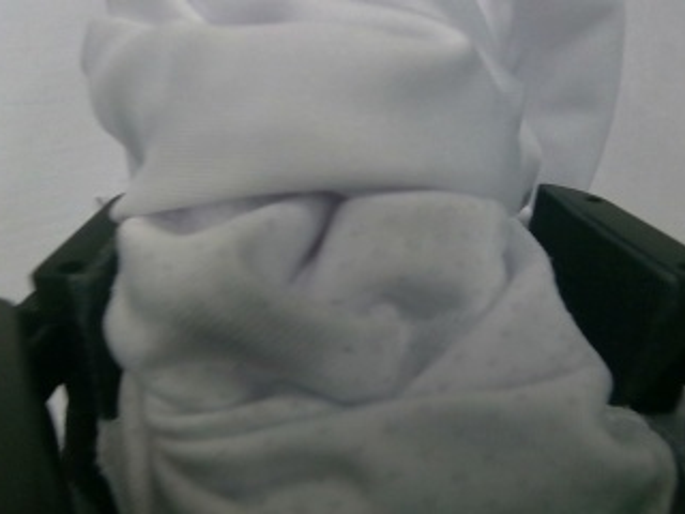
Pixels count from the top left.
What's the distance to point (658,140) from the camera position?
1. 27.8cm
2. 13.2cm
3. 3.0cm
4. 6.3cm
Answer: 2
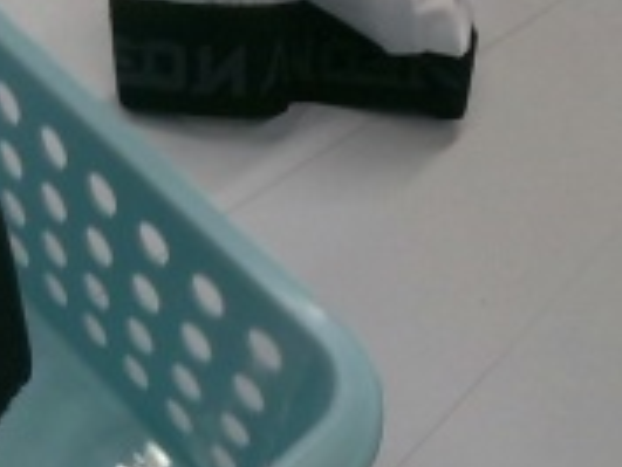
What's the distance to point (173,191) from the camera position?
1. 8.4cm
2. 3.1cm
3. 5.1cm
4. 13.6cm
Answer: 4
